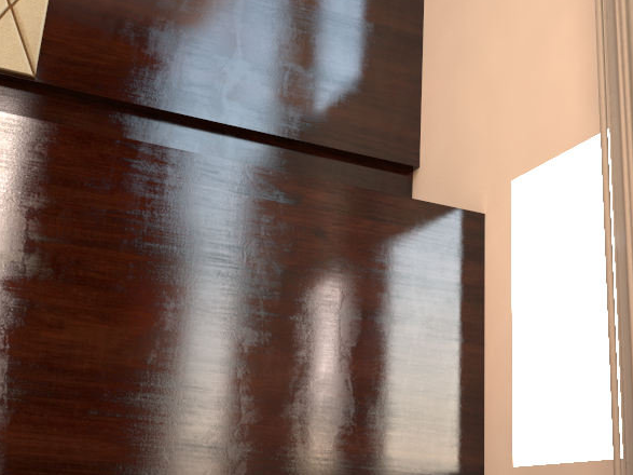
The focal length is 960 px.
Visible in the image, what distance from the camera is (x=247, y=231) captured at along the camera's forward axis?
360 centimetres

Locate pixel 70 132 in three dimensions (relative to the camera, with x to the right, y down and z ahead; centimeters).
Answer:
(-88, -38, 342)

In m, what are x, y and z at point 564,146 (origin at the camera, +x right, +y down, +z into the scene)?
(0.94, -0.34, 3.60)

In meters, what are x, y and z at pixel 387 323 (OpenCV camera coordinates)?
(0.28, 0.33, 3.73)

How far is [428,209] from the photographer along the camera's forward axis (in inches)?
155

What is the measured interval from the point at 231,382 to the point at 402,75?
6.75ft

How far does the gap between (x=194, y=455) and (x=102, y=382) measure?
1.32 feet

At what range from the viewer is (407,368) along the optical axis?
3.72 meters

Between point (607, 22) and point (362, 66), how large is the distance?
5.14 ft

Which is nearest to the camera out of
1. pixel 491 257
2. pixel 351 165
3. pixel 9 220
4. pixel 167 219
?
pixel 9 220

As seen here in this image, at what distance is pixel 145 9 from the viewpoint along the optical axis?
4329mm

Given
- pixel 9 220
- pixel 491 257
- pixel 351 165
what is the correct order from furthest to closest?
pixel 351 165 > pixel 491 257 > pixel 9 220

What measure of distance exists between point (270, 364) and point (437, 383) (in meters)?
0.70

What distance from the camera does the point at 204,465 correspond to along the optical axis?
3311 millimetres

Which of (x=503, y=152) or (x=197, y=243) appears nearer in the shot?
(x=197, y=243)

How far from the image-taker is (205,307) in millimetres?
3456

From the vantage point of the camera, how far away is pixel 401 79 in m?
4.79

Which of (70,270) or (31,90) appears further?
(31,90)

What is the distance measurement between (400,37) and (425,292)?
5.27 ft

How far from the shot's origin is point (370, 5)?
484 centimetres

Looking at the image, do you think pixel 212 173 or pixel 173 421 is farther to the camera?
pixel 212 173

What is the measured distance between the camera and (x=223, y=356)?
344 cm

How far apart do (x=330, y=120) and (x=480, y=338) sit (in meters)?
1.32
